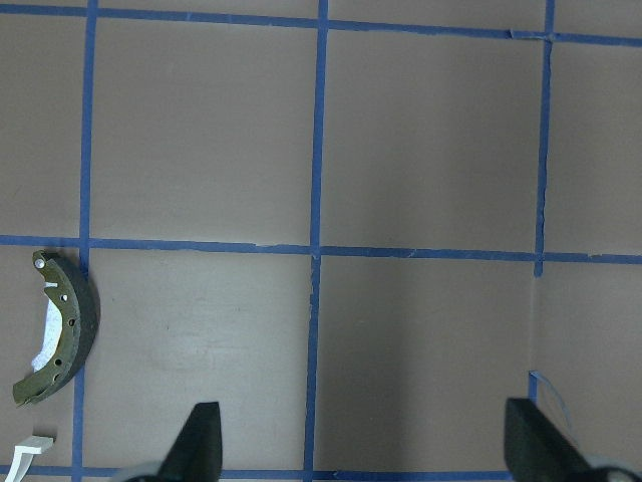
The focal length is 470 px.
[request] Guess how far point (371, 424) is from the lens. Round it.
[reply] 50 cm
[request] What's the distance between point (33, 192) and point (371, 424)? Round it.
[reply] 43 cm
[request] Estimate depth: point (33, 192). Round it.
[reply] 48 cm
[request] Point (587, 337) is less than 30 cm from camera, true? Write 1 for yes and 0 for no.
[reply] 0
